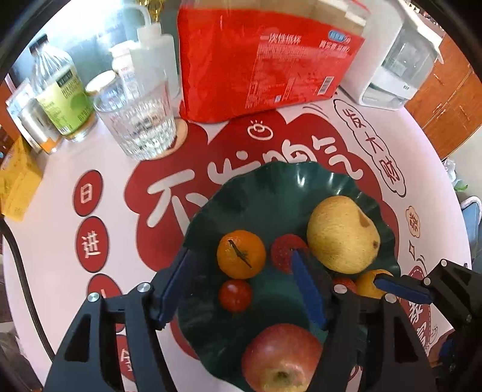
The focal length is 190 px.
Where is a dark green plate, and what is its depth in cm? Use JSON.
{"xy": [271, 202], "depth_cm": 17.5}
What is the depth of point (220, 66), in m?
0.142
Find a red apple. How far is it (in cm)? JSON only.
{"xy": [280, 361], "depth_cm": 8.7}
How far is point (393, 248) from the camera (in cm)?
16.0
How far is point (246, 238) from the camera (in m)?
0.140
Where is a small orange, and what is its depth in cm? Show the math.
Pixel: (241, 252)
Edge pixels: (216, 254), (265, 254)
Size in the image = 265 - 216 = 49 px
True size ≈ 3.8 cm
Distance from the camera = focal length · true size / size in the image = 190 · 3.8 / 49 = 14.7 cm
